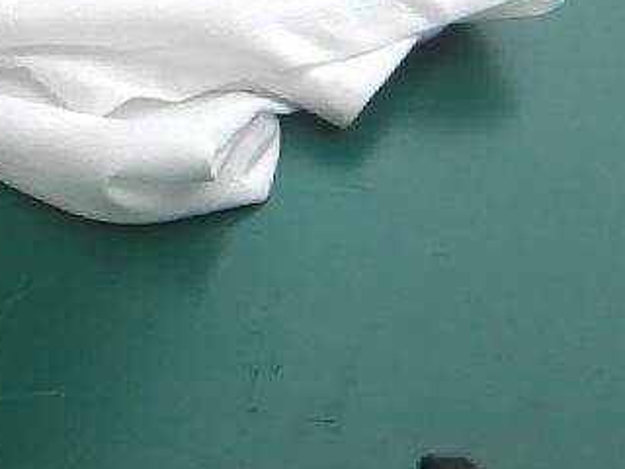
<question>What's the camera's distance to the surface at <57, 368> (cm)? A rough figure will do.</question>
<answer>26 cm.</answer>
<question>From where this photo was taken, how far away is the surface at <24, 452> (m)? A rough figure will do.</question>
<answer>0.24 m.</answer>
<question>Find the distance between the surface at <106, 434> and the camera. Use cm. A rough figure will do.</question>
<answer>25 cm.</answer>
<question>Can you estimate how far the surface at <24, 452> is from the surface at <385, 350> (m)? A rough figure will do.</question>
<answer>0.10 m.</answer>
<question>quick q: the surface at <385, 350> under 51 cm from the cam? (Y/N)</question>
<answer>Y.</answer>
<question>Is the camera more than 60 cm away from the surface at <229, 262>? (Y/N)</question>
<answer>N.</answer>
